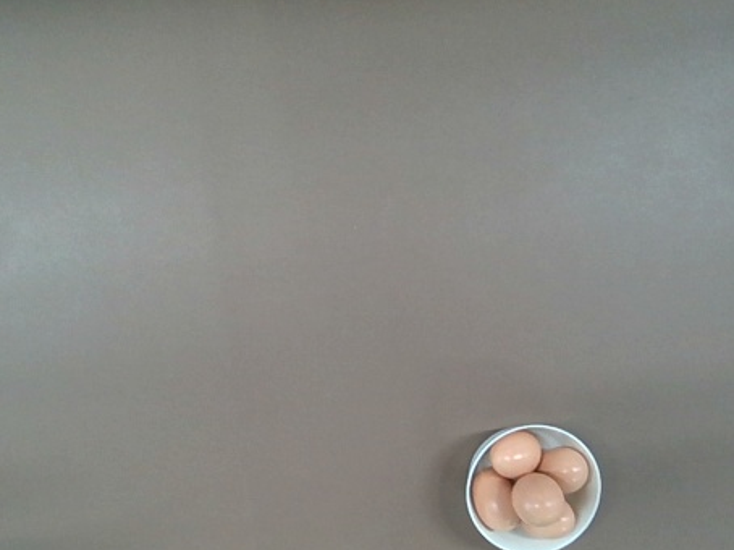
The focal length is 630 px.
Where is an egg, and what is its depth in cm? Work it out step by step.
Pixel: (518, 452)
Opposite edges: (493, 466), (539, 443)
Apparent size = √((539 - 493)² + (466 - 443)²) = 51 px
Physical size ≈ 4.6 cm
Depth = focal length × physical size / apparent size = 630 × 4.6 / 51 = 56.8 cm
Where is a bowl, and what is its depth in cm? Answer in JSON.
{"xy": [514, 541], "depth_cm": 55.0}
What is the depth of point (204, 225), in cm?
55.6
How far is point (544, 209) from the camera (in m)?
0.555
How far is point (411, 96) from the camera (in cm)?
54.1
